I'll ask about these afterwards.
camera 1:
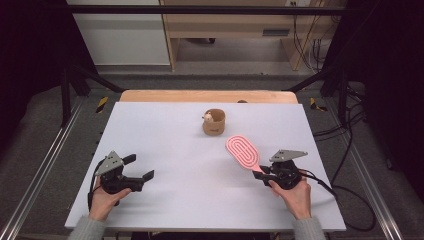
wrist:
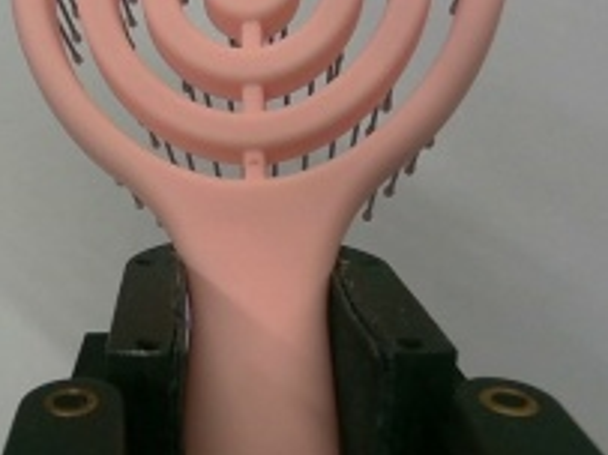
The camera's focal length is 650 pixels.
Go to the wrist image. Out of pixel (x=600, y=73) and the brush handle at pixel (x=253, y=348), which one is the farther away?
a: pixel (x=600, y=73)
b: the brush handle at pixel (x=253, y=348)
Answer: a: pixel (x=600, y=73)
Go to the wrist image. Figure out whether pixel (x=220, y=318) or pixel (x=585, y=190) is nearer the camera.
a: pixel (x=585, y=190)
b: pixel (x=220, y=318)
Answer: b: pixel (x=220, y=318)
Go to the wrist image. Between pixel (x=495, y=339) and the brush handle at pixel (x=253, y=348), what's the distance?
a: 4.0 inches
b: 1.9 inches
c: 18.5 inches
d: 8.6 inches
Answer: a: 4.0 inches
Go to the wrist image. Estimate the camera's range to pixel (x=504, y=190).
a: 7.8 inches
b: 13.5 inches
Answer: a: 7.8 inches
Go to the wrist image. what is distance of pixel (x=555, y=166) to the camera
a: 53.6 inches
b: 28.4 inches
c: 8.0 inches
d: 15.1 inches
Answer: c: 8.0 inches
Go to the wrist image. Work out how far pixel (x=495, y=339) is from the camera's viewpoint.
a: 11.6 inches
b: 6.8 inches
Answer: b: 6.8 inches
